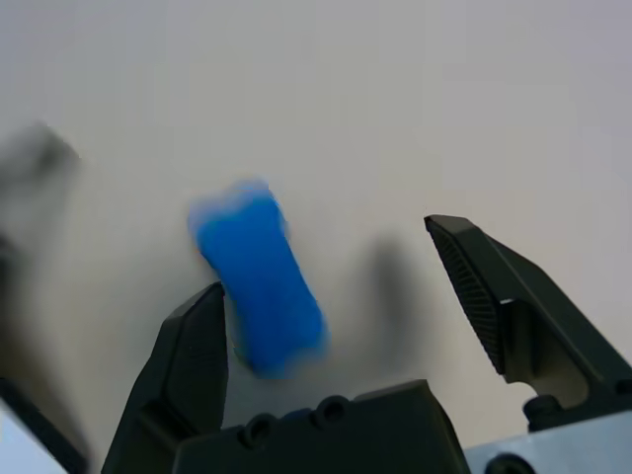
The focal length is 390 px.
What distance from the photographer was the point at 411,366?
0.17 meters

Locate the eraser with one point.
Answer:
(259,277)

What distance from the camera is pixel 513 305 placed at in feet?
0.27

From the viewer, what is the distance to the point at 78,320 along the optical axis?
0.16 m

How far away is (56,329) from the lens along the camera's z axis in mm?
158

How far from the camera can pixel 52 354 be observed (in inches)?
6.17
